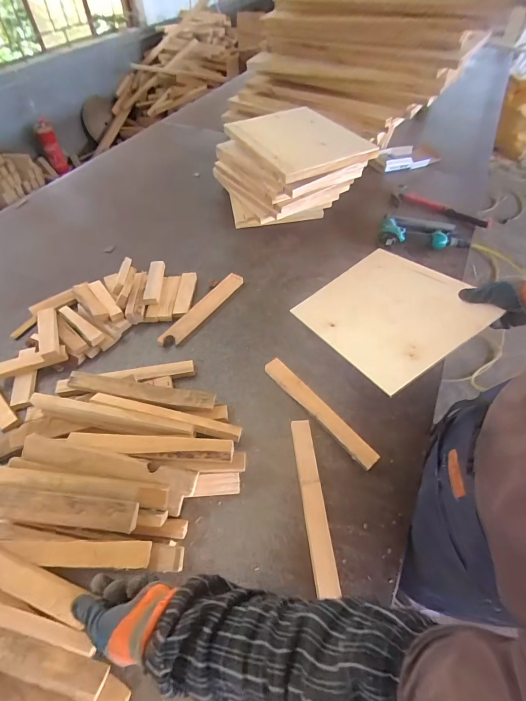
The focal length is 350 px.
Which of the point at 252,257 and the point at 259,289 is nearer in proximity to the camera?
the point at 259,289

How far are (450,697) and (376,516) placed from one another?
38.9cm

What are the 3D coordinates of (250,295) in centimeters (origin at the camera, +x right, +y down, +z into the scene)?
(-3.2, -14.5, 91.1)

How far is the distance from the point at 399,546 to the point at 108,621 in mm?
442

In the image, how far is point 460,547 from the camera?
0.445 meters

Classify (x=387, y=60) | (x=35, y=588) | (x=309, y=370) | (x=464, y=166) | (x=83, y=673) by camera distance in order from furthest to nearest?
(x=464, y=166), (x=387, y=60), (x=309, y=370), (x=35, y=588), (x=83, y=673)

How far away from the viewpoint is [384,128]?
4.288 feet

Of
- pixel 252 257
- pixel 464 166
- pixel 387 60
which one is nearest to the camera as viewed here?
pixel 252 257

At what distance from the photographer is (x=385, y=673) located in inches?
10.04

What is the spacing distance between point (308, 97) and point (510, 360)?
150.0cm

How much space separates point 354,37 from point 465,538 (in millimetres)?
1692

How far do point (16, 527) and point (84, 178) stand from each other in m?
1.285

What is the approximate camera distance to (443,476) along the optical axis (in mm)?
499

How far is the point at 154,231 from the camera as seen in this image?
1.100 m

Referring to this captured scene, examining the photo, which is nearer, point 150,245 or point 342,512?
point 342,512

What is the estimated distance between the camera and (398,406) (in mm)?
722

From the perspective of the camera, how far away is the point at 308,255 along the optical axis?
1086 mm

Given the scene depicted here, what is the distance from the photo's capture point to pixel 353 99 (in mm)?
1274

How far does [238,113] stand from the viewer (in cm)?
163.0

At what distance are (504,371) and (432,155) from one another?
3.405 ft

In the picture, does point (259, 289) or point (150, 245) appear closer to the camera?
point (259, 289)

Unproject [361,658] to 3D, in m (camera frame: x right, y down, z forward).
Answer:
(0.076, 0.236, 0.265)

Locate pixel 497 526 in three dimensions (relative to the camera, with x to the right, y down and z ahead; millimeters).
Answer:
(223, 168, 331)
